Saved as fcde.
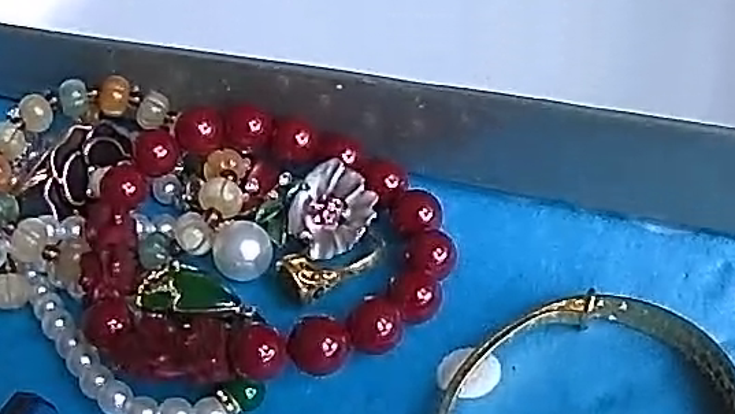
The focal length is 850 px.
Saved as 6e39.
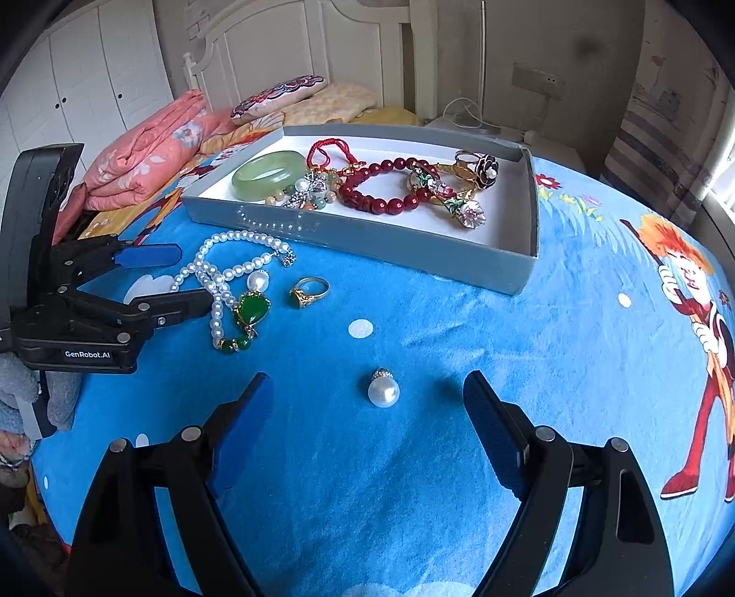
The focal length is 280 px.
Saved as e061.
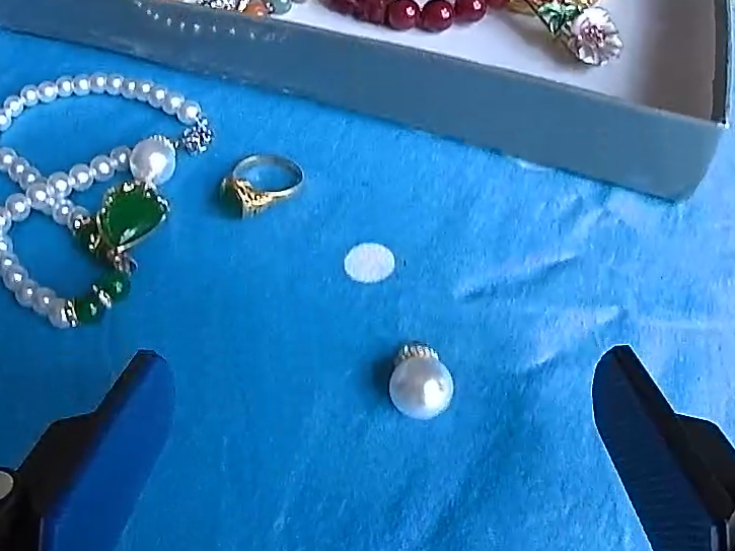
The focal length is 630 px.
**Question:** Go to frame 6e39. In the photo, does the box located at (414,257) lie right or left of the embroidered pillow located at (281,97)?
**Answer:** Right.

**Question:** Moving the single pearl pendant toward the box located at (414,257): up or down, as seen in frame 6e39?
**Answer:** Up.

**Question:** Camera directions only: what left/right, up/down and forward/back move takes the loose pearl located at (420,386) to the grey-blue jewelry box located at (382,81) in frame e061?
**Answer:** Left 0.3 inches, then up 2.8 inches, then forward 1.9 inches.

